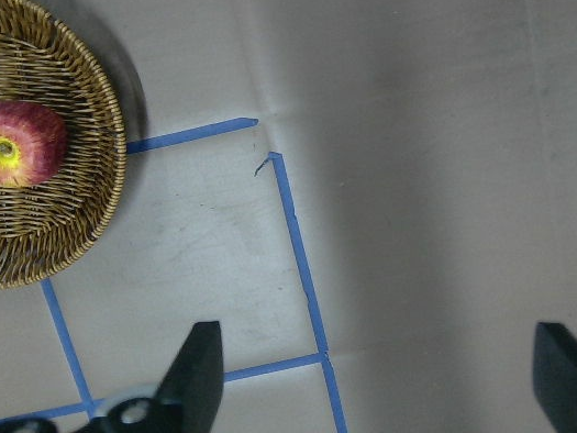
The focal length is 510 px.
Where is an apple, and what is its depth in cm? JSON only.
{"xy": [18, 136], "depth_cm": 38.6}
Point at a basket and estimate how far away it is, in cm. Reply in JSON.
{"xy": [30, 232], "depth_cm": 45.6}
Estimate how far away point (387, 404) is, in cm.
50.5
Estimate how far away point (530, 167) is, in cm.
46.0
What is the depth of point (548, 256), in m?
0.478
